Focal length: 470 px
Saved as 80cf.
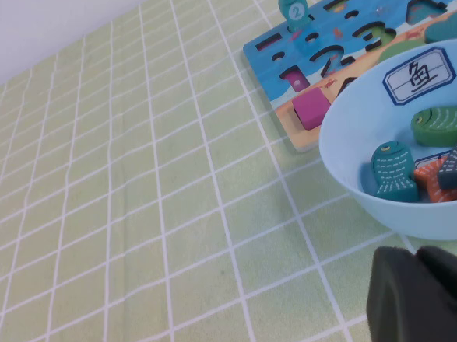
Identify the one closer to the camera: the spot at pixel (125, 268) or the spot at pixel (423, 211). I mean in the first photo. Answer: spot at pixel (423, 211)
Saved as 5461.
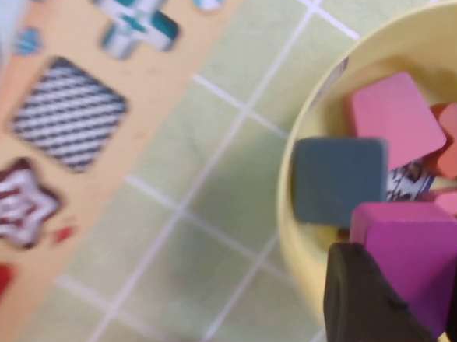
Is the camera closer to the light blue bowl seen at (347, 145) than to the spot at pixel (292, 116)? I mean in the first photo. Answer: Yes.
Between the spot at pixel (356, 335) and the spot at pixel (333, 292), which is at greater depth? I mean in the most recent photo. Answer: spot at pixel (333, 292)
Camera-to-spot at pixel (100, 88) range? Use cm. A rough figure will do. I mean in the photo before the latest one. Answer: 56
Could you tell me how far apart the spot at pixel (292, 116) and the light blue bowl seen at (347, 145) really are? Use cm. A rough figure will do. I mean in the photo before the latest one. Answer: 8
